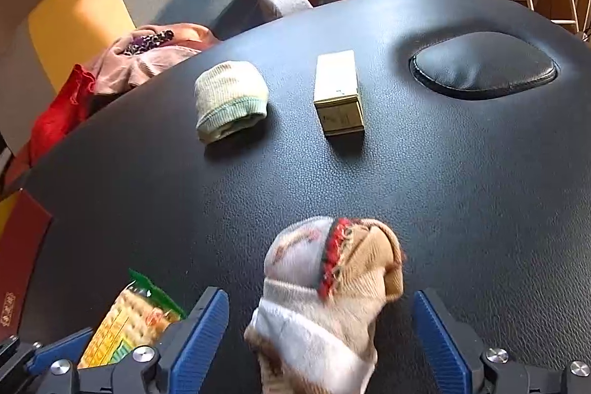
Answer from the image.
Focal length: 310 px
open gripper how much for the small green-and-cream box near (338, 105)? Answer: Roughly 1.2 inches.
